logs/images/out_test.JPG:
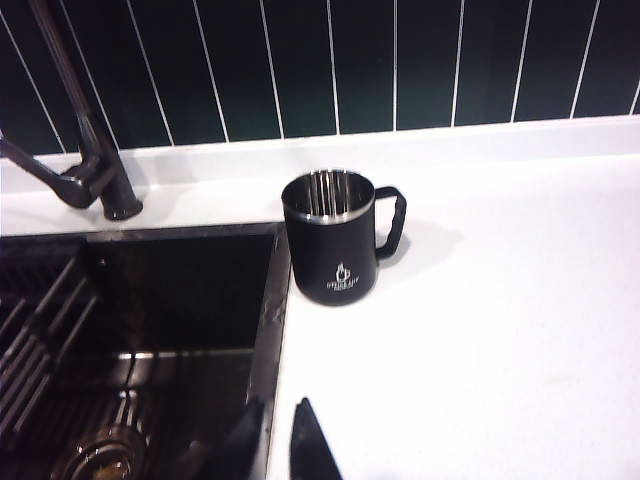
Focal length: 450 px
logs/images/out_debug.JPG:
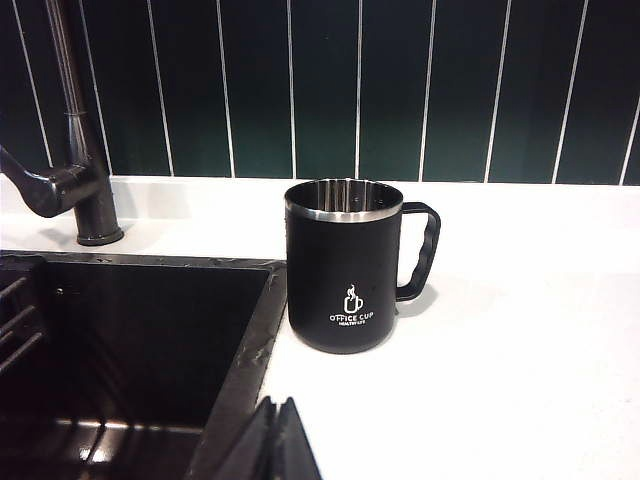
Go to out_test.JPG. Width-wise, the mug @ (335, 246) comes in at 11.5 cm.
